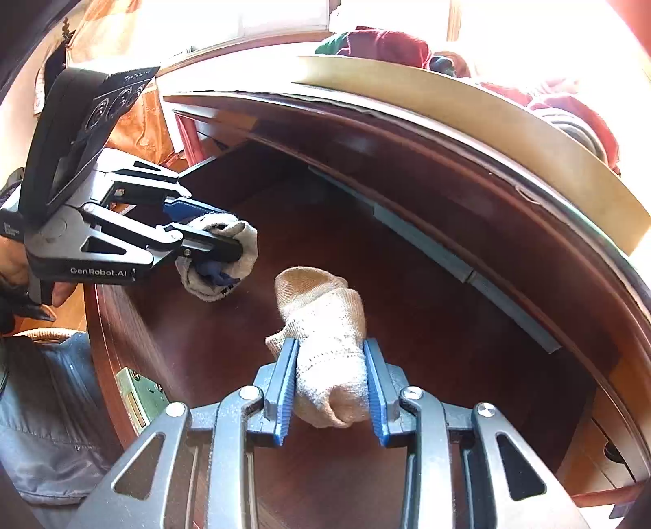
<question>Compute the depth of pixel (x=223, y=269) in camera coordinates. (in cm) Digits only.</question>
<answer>18.3</answer>
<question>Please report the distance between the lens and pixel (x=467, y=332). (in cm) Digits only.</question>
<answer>20.5</answer>
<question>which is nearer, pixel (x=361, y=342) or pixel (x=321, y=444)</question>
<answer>pixel (x=361, y=342)</answer>
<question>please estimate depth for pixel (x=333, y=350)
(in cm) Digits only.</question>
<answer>10.1</answer>
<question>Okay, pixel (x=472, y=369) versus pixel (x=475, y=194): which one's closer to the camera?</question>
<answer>pixel (x=475, y=194)</answer>
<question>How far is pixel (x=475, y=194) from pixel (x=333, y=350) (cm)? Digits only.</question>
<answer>9.0</answer>
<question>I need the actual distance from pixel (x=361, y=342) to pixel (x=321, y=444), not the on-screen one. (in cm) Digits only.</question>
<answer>10.6</answer>
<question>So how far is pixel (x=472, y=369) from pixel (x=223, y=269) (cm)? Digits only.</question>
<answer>22.6</answer>
